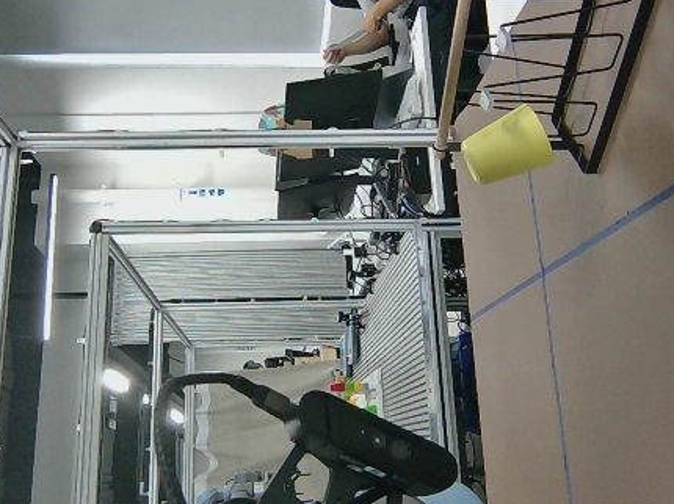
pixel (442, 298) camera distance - 207.4 centimeters
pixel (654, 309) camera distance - 76.5 centimeters
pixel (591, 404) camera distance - 92.4 centimeters
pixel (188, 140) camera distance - 145.3 centimeters
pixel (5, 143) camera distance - 140.7 centimeters
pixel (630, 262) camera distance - 80.9 centimeters
